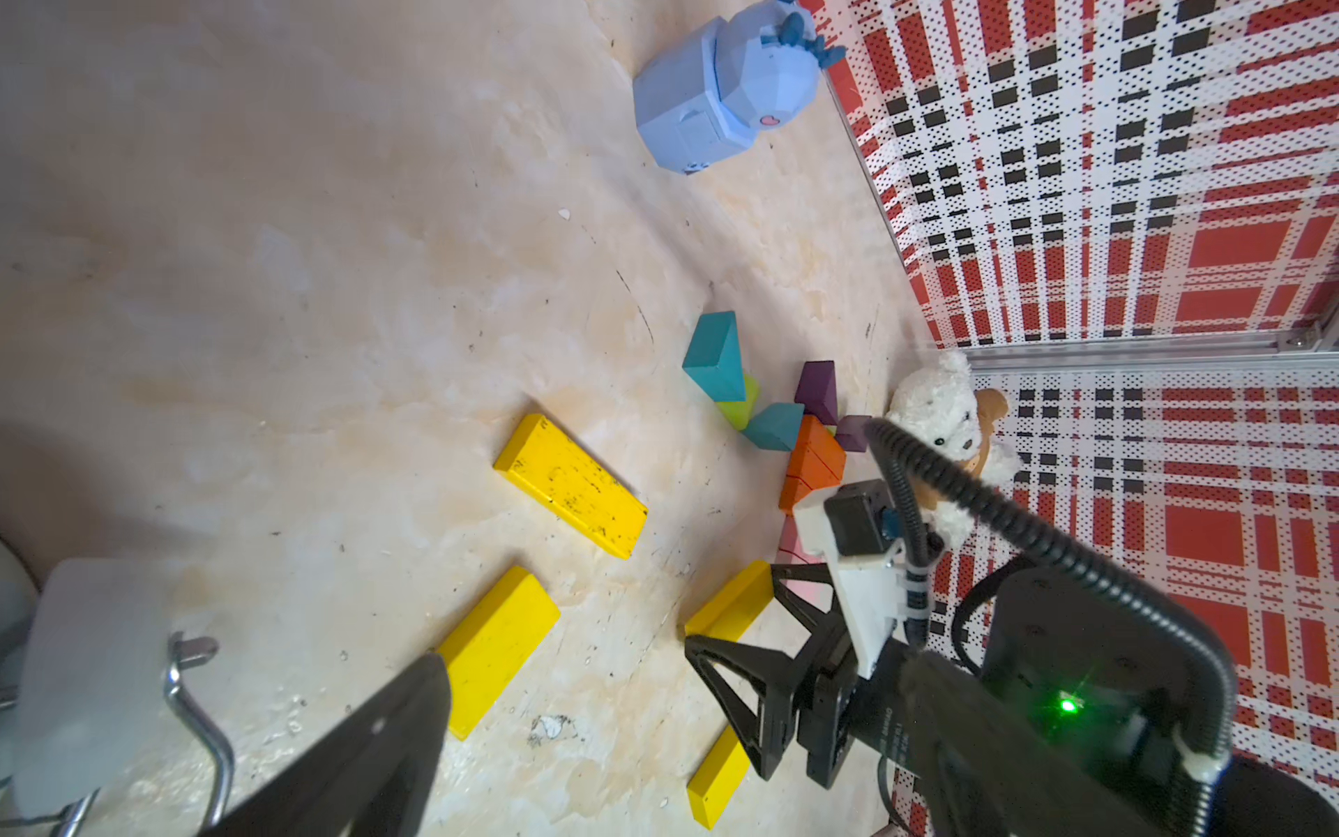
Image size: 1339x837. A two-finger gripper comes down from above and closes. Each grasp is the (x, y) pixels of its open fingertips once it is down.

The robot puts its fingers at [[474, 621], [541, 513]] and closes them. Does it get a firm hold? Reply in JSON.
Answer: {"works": false, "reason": "finger_hits_object"}

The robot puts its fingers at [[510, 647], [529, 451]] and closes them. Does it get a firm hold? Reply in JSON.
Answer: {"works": false, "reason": "finger_hits_object"}

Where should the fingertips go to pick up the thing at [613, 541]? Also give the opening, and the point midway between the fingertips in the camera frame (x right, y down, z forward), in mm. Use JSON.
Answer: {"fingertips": [[547, 540], [597, 446]], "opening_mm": 52, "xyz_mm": [-54, 38, 247]}

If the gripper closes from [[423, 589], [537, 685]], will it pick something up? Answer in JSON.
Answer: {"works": true}

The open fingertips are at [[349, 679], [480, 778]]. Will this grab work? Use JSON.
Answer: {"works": false, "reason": "slips"}

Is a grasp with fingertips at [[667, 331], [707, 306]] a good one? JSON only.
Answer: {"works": false, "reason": "slips"}

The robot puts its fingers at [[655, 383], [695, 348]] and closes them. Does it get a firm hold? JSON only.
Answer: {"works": false, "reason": "finger_hits_object"}

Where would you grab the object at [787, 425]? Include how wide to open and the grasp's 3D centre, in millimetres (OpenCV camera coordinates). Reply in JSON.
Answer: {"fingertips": [[713, 297], [720, 428]], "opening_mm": 85, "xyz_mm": [28, -33, 332]}

